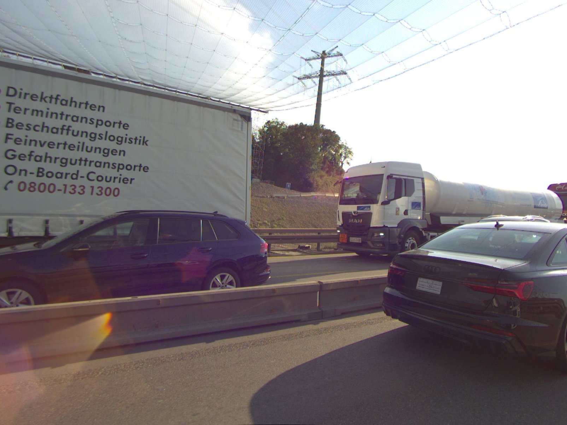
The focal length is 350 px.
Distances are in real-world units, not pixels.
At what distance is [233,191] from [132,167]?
7.62 feet

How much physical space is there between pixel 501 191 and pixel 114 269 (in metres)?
16.1

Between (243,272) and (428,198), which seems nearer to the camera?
(243,272)

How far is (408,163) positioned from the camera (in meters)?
12.1

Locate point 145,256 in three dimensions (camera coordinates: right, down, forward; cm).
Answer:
(-196, 61, 494)

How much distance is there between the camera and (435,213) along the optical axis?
1308cm

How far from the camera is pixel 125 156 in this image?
7.21 metres

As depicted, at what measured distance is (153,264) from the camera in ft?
16.0

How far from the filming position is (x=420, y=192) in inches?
481

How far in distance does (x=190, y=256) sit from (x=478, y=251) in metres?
3.78

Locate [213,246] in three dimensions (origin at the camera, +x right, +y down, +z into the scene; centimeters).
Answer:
(-111, 51, 547)

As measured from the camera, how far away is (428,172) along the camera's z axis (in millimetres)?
13317

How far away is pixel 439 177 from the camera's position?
1339 cm

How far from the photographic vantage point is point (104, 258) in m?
4.62

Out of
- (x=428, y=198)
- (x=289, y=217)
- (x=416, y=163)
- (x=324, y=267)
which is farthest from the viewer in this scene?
(x=289, y=217)

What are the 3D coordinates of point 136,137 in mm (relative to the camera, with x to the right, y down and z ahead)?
(-3090, -1507, 7314)

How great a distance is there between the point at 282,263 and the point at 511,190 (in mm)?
12223

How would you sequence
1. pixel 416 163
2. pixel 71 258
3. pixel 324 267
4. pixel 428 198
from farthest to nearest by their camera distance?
pixel 428 198 → pixel 416 163 → pixel 324 267 → pixel 71 258

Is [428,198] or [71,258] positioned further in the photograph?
[428,198]

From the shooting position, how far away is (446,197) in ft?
44.1

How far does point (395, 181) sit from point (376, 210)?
1056mm

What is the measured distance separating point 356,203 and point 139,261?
8.36m

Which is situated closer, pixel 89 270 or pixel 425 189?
pixel 89 270
